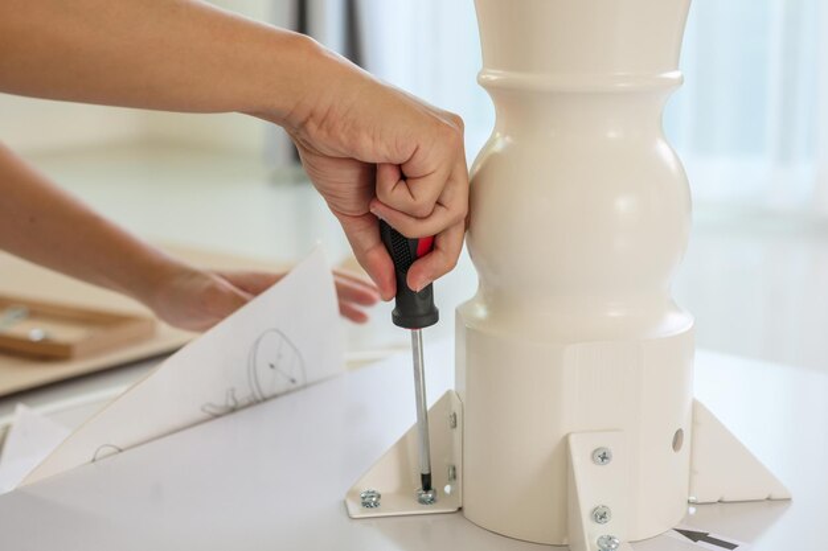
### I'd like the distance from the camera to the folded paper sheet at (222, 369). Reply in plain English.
I'd estimate 113.8 centimeters.

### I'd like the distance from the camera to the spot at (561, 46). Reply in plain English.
I'd estimate 91.3 centimeters.

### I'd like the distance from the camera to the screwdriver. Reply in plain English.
I'd estimate 98.9 centimeters.

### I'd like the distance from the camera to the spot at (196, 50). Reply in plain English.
I'd estimate 92.3 centimeters.

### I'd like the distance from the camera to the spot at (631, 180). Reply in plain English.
I'd estimate 92.4 centimeters.

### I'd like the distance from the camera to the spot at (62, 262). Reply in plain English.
I'd estimate 138.4 centimeters.

